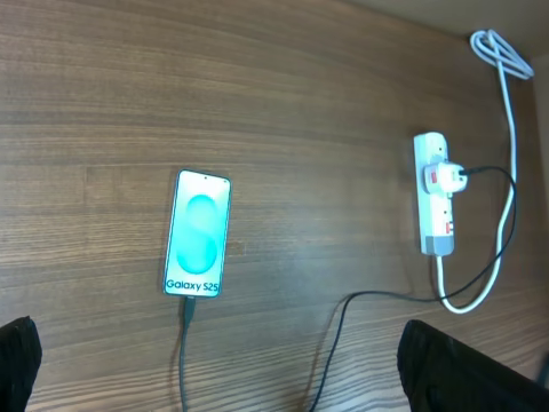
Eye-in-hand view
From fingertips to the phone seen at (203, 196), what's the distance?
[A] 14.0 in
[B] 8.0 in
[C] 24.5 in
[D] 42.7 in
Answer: [A]
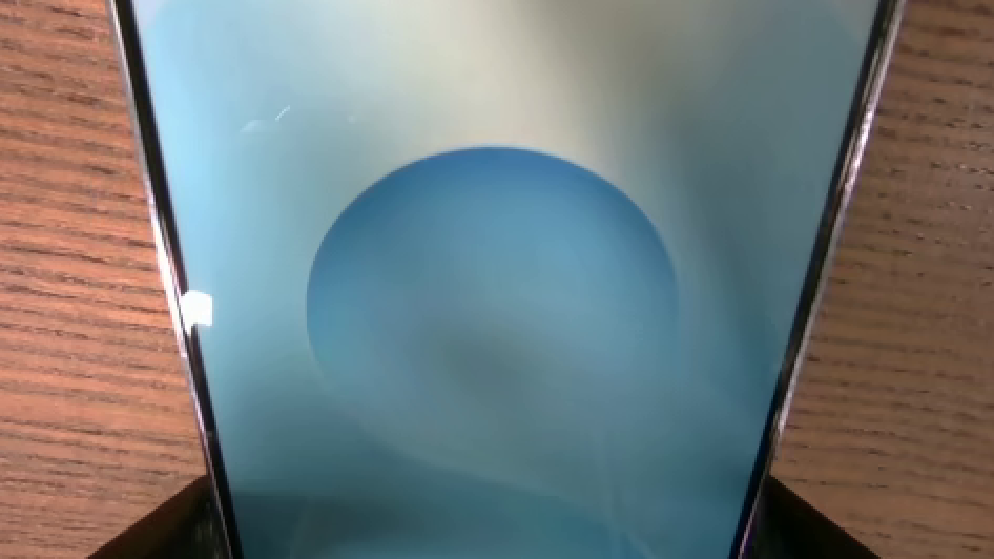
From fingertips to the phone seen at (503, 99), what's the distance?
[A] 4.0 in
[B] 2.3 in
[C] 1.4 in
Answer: [B]
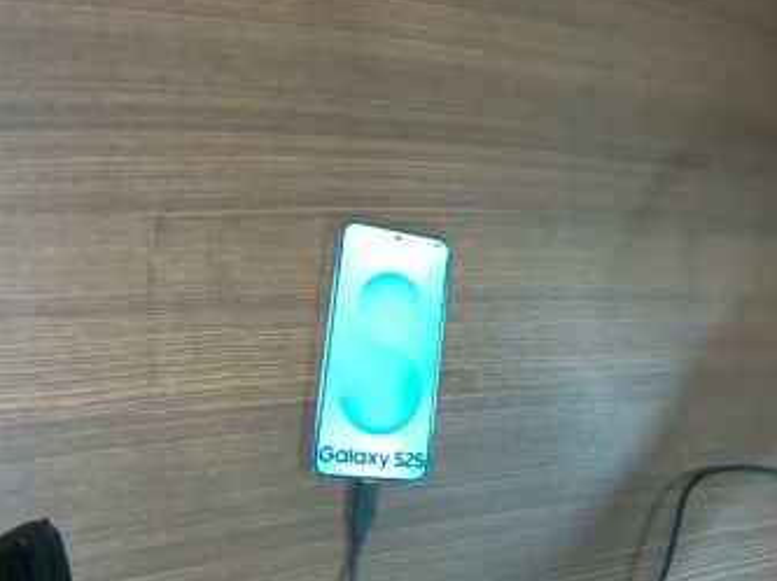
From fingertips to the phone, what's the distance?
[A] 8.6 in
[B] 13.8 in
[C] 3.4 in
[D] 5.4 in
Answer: [B]
